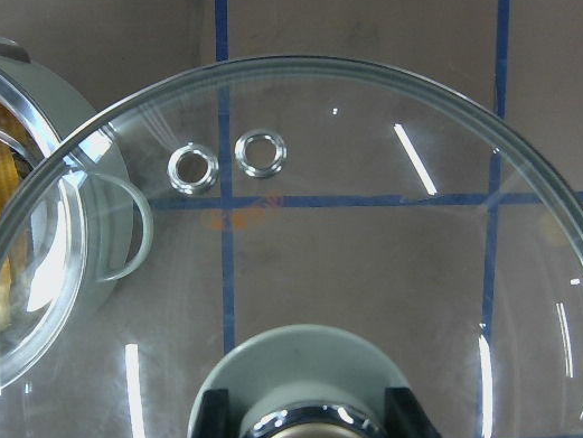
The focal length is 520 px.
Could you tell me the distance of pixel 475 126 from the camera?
0.196 meters

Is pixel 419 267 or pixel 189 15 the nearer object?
pixel 189 15

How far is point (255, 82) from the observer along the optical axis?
189 millimetres

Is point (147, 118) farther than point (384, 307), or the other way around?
point (384, 307)

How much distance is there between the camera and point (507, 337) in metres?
0.437

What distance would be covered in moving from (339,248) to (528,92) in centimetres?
21.2

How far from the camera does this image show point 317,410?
13.2 centimetres

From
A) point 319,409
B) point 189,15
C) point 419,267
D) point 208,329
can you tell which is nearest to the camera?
point 319,409

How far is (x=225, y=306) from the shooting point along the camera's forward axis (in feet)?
1.351

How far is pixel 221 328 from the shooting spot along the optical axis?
16.22 inches

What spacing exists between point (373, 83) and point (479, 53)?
0.990ft

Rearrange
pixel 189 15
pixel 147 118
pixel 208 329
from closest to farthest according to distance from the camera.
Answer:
pixel 147 118 < pixel 208 329 < pixel 189 15

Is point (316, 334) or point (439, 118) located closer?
point (316, 334)

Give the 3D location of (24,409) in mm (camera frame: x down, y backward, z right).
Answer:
(76, -202, -107)

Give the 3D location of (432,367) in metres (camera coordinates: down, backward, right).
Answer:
(0.129, -0.452, 0.122)

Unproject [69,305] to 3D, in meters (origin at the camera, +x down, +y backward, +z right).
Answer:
(0.050, -0.294, -0.128)

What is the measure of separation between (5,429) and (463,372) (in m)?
0.366

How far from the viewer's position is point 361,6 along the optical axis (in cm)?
43.4

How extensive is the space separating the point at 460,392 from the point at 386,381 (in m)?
0.335

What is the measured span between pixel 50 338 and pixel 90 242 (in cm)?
6.5

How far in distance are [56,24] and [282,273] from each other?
28.0 centimetres

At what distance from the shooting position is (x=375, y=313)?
1.535ft

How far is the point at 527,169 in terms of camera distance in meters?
0.195
